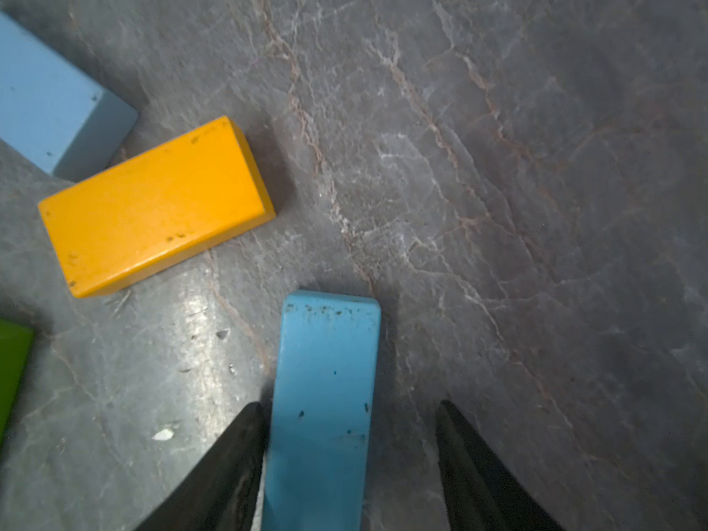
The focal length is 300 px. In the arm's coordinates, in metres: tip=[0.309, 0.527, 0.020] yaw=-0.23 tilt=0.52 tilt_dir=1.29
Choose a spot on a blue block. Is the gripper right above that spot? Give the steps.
Blue block: pixel (323, 368)
Where the gripper would land: (352, 427)
Gap right in the image ≈ -0.009 m
Gap up in the image ≈ 0.021 m
Image right, in the arm's axes = (cos(yaw), sin(yaw)) = (cos(-0.23), sin(-0.23)) = (0.974, -0.228)
Image up, in the arm's axes = (-sin(yaw), cos(yaw)) = (0.228, 0.974)
Move = gap right * image right + gap up * image up = -0.009 * (0.974, -0.228) + 0.021 * (0.228, 0.974) = (-0.004, 0.023) m
Target = tip + move = (0.309, 0.527) + (-0.004, 0.023) = (0.305, 0.550) m
Distance to move = sqrt((-0.004)^2 + 0.023^2) = 0.023 m
Lined up (within 0.02 m)? 0.023 >= 0.02, so no
